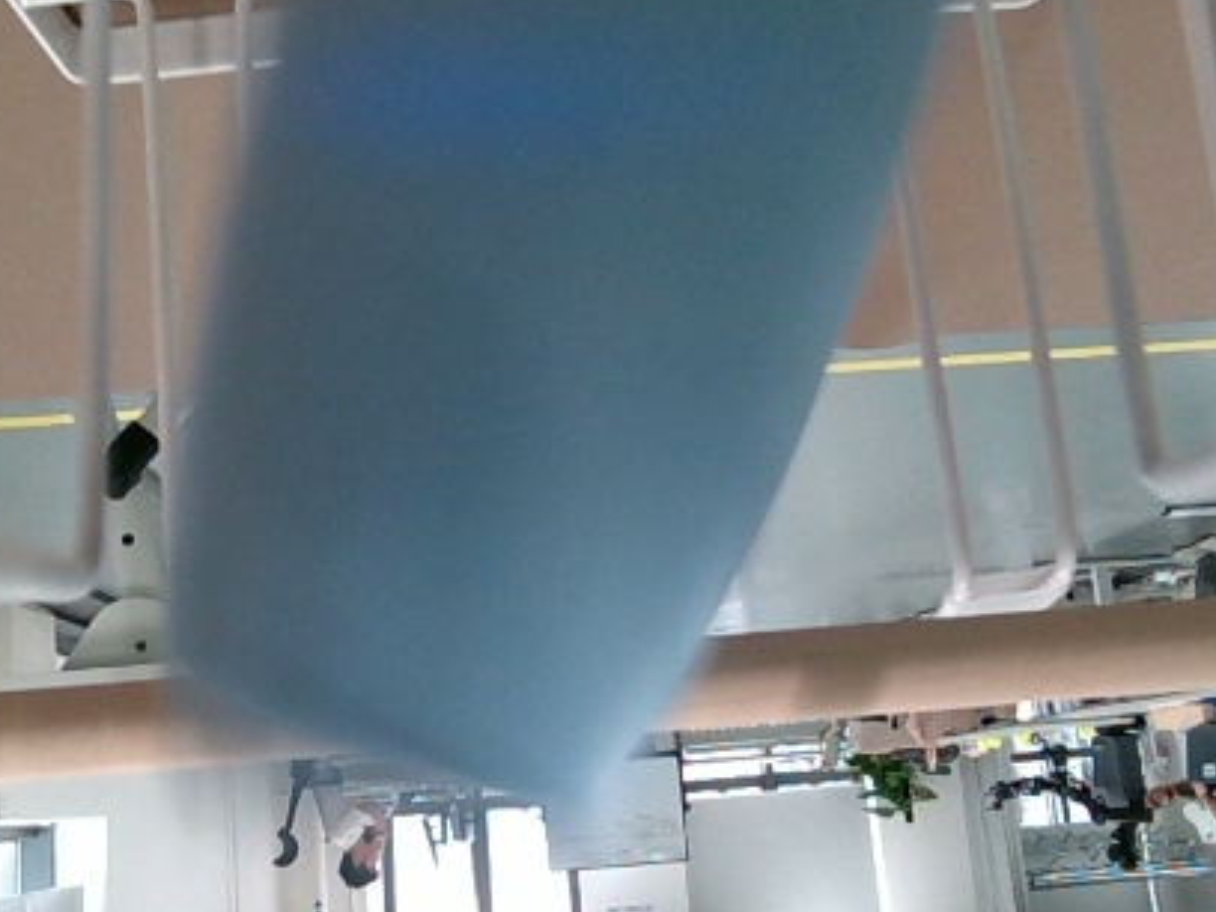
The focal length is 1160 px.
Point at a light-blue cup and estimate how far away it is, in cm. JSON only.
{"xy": [582, 114], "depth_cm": 12.4}
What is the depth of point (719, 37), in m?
0.124
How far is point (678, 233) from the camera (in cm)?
12.9
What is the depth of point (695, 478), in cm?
13.8
